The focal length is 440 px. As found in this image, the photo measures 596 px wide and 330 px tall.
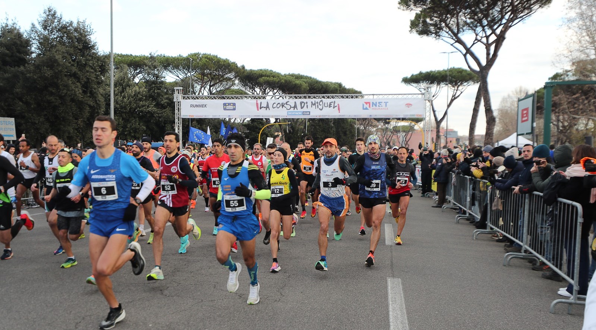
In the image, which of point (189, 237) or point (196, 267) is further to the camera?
point (189, 237)

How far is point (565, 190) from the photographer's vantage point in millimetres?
5914

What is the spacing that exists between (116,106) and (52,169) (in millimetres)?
32111

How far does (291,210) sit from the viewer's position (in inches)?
283

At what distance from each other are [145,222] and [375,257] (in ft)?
20.7

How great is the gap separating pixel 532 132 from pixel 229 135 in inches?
292

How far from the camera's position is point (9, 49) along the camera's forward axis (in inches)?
991

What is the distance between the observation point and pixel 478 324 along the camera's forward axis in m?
4.41

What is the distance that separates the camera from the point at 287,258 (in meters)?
7.23

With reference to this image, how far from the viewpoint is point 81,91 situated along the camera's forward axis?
80.8 ft

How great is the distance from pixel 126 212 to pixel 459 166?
467 inches

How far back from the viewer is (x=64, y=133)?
24.4 metres

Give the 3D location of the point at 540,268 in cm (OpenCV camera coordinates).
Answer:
(376, 160, 685)

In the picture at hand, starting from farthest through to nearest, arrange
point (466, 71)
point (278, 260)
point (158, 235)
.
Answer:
1. point (466, 71)
2. point (278, 260)
3. point (158, 235)

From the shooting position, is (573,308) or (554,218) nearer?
(573,308)

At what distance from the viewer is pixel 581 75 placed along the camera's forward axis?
2617 cm

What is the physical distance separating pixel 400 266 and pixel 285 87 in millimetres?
48218

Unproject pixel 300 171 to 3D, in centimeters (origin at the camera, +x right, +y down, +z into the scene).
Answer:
(5, 12, 838)

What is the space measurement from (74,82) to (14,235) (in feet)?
66.0

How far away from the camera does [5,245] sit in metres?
7.00

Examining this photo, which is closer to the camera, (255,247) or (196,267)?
(196,267)

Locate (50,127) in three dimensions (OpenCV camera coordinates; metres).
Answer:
(-13.59, -2.07, 24.31)

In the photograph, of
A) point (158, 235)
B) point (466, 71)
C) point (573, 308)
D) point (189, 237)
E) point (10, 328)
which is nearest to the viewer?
point (10, 328)
